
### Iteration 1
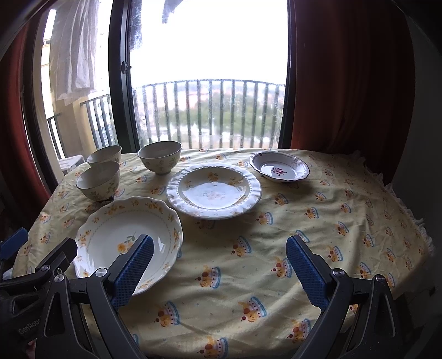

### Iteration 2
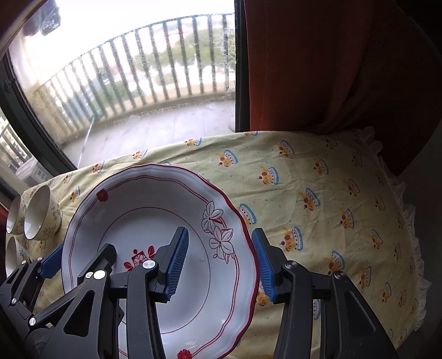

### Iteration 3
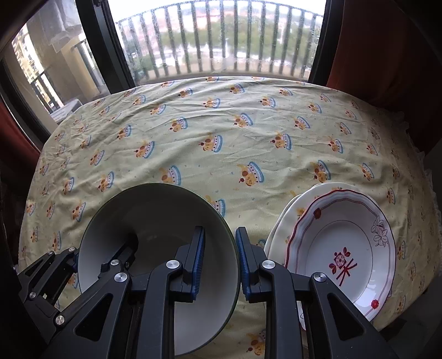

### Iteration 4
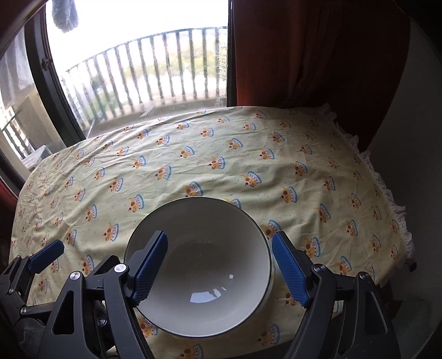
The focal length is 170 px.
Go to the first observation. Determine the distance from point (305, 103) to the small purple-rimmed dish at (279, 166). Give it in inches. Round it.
12

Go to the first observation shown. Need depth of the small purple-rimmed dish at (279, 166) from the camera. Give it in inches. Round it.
20

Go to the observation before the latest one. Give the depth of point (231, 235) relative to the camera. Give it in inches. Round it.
4

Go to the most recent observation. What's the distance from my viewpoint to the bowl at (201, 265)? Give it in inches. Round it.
6

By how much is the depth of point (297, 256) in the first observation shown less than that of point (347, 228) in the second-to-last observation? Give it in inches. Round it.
3

